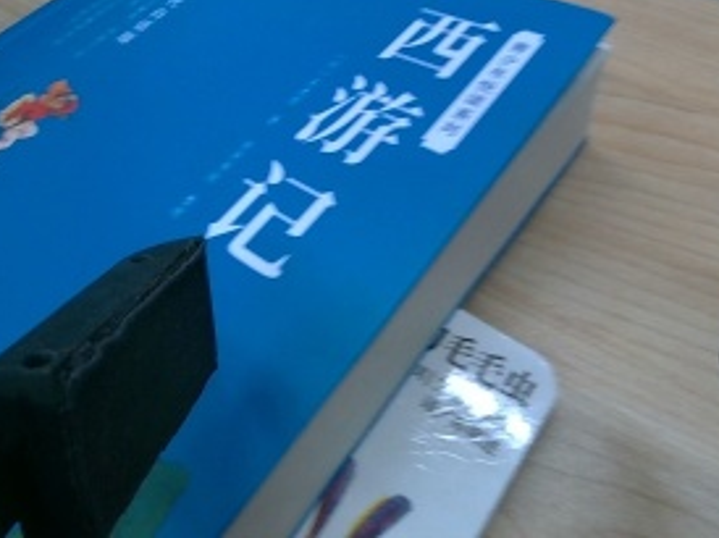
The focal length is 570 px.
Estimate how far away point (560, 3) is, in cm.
15.6
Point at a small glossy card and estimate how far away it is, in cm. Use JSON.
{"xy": [452, 431], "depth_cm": 12.8}
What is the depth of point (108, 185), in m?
0.138
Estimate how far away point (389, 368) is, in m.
0.122
